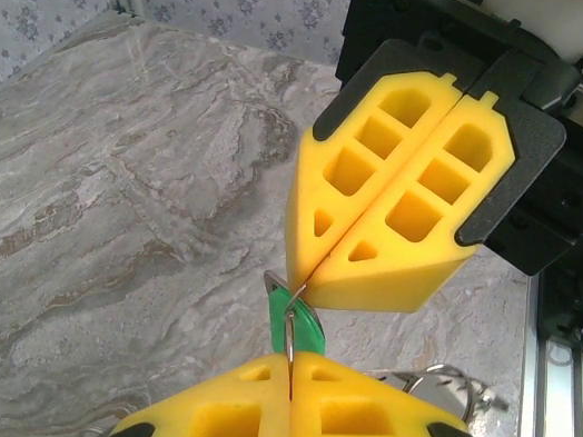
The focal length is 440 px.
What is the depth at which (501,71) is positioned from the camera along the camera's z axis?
113 millimetres

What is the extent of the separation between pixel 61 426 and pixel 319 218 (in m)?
0.334

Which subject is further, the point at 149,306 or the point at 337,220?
the point at 149,306

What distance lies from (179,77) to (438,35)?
0.562 metres

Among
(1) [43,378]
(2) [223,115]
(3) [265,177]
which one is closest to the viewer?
(1) [43,378]

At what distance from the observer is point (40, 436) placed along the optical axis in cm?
32.7

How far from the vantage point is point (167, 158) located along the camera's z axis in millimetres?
522

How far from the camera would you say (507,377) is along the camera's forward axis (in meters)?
0.375

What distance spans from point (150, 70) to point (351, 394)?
654mm

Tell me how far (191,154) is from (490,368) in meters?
0.389

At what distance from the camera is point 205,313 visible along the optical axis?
398 millimetres

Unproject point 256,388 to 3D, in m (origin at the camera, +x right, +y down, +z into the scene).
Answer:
(-0.006, 0.029, 0.074)

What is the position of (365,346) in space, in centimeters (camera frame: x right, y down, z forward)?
(6.5, 11.3, 38.6)

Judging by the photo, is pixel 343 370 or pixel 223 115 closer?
pixel 343 370

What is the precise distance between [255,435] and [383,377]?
32.5 centimetres

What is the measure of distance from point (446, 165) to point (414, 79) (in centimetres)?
2.5

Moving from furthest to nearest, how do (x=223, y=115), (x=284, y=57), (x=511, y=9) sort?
(x=284, y=57)
(x=223, y=115)
(x=511, y=9)

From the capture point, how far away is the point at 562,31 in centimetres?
12.0

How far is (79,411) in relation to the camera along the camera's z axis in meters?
0.340

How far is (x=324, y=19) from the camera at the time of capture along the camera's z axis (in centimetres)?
70.0

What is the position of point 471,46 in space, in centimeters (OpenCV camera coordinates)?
(5.1, -4.9, 12.3)

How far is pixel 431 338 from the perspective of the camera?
0.394 metres

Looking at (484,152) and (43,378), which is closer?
(484,152)
